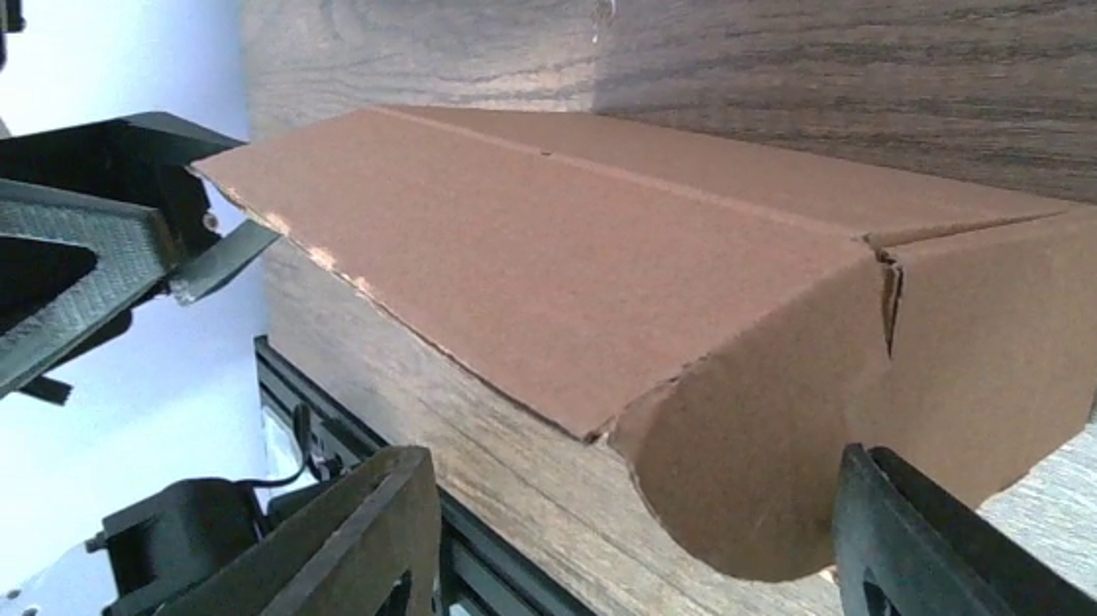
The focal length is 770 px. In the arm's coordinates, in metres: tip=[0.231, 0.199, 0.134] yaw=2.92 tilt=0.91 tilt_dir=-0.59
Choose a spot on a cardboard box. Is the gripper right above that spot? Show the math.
Cardboard box: at (731, 310)
Going straight down, the gripper lands at: (1053, 313)
Error right in the picture ~ 0.008 m (measured in the arm's xy plane; from this camera angle, the point appears left of the landing spot)
Error up in the picture ~ 0.023 m
Picture right, in the arm's axes = (cos(yaw), sin(yaw)) = (cos(2.92), sin(2.92)) = (-0.976, 0.220)
Picture up, in the arm's axes = (-sin(yaw), cos(yaw)) = (-0.220, -0.976)
Move = error right * picture right + error up * picture up = 0.008 * (-0.976, 0.220) + 0.023 * (-0.220, -0.976) = (-0.013, -0.021) m
Goal = tip + move = (0.231, 0.199) + (-0.013, -0.021) = (0.218, 0.178) m
Length of the move = sqrt((-0.013)**2 + (-0.021)**2) = 0.025 m
Lined up (within 0.02 m)? 0.025 >= 0.02, so no
